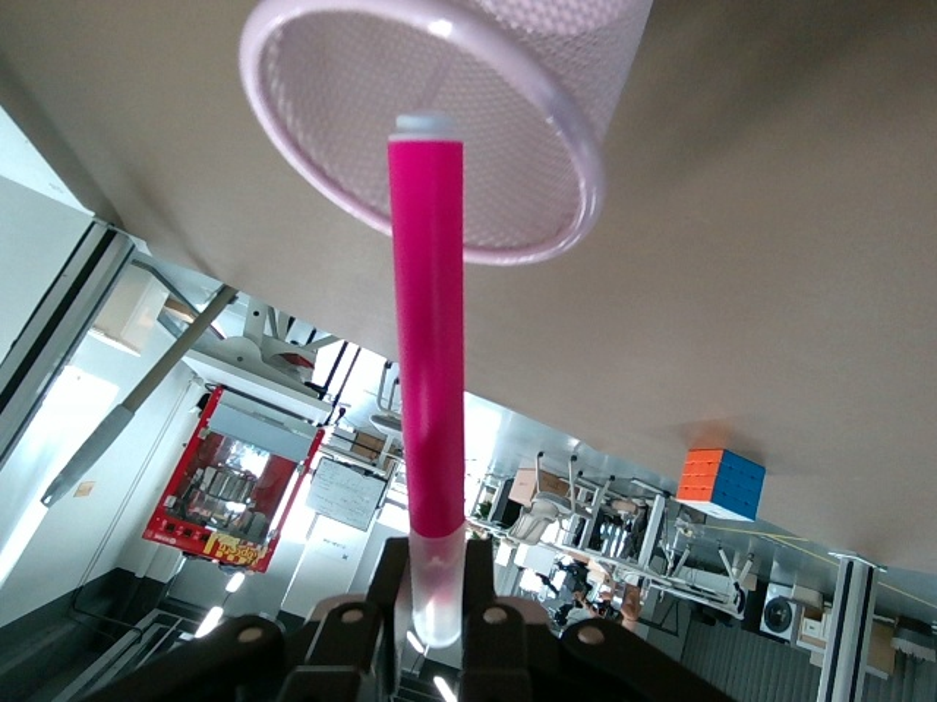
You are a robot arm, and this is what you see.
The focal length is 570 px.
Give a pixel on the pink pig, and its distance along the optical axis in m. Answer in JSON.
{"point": null, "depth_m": null}
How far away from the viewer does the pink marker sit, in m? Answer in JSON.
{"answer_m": 0.123}
